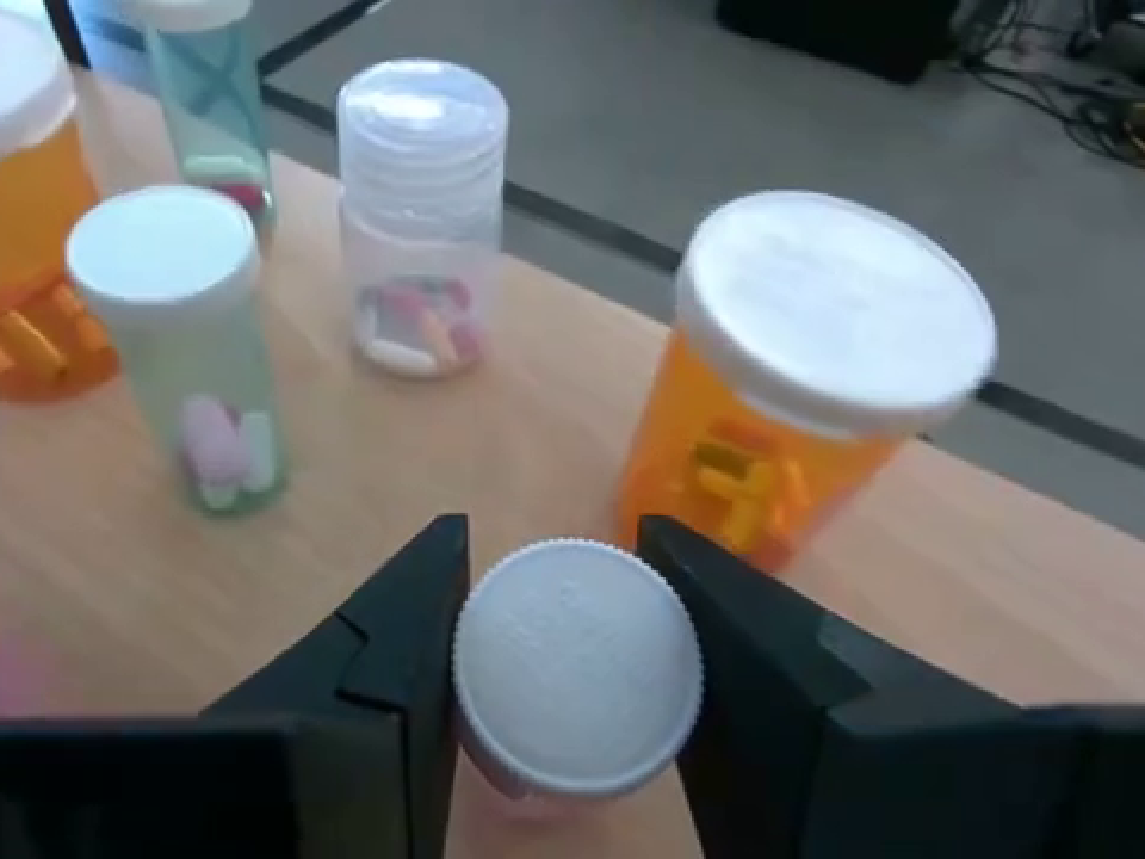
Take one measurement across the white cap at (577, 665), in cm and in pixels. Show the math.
Actual size ≈ 2.5 cm
Edge pixels: (577, 540), (577, 798)
Apparent size = 798 - 540 = 258 px
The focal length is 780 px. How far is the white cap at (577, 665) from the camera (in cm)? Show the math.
Distance from the camera = focal length · actual size / apparent size = 780 · 2.5 / 258 = 7.6 cm
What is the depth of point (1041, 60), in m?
2.33
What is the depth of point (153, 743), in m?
0.03
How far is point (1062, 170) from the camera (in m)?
2.00
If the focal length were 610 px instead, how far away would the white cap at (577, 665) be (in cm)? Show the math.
Distance from the camera = focal length · actual size / apparent size = 610 · 2.5 / 258 = 5.9 cm
